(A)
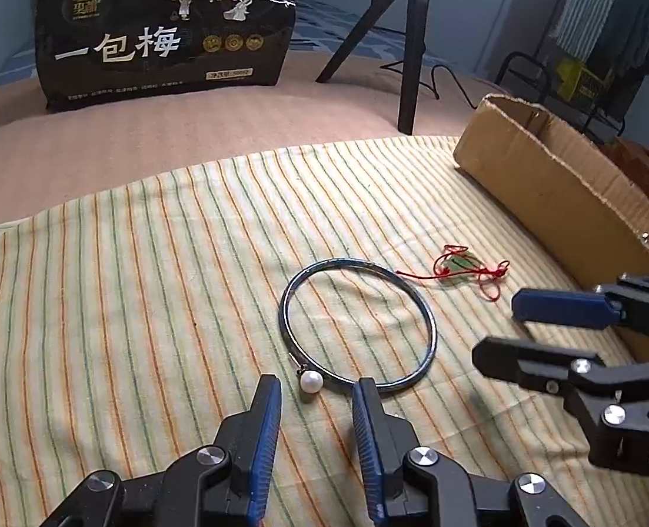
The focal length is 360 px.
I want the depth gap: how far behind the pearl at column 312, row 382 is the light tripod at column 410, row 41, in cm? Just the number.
16.1
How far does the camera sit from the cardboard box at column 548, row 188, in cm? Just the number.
20.8
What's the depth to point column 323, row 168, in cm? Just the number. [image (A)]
22.9
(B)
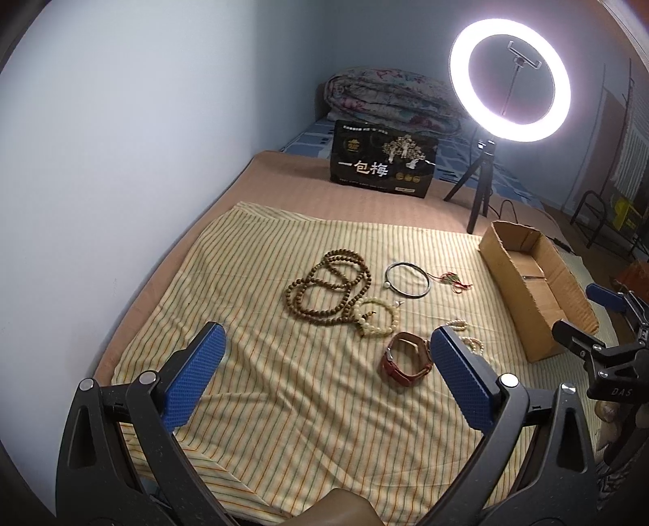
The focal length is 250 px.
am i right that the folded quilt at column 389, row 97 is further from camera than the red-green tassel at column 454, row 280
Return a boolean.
true
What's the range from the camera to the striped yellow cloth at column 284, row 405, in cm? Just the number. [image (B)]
21.5
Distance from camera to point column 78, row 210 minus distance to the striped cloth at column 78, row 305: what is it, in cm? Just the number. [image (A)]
3.3
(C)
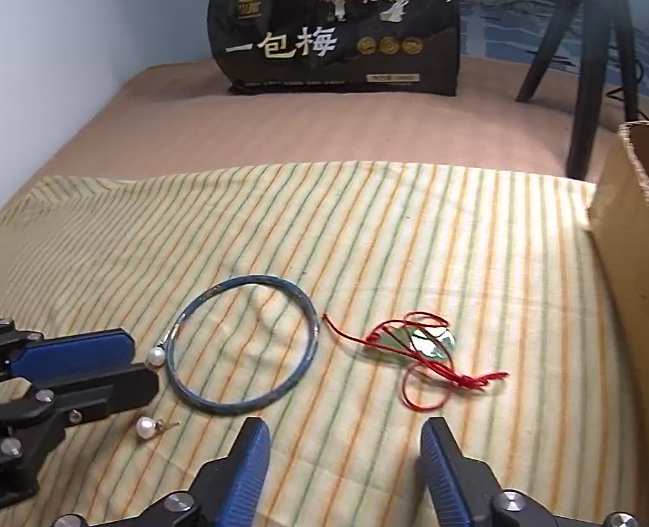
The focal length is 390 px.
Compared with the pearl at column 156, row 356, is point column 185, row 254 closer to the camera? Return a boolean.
false
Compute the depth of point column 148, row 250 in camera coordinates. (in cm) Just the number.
21.5
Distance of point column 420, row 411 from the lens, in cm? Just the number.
12.7
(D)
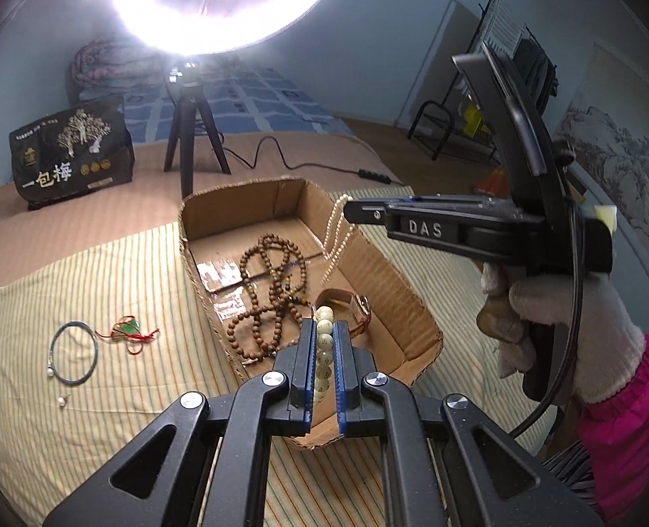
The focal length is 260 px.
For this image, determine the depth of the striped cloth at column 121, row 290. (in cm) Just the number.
22.0
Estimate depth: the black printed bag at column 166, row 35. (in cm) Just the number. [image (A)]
24.6
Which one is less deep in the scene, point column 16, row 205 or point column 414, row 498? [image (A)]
point column 414, row 498
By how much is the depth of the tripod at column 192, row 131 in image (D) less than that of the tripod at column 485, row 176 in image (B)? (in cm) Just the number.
14.9
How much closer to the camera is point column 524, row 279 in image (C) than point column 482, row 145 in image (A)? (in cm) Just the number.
8.4
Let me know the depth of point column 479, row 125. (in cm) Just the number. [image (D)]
159.9
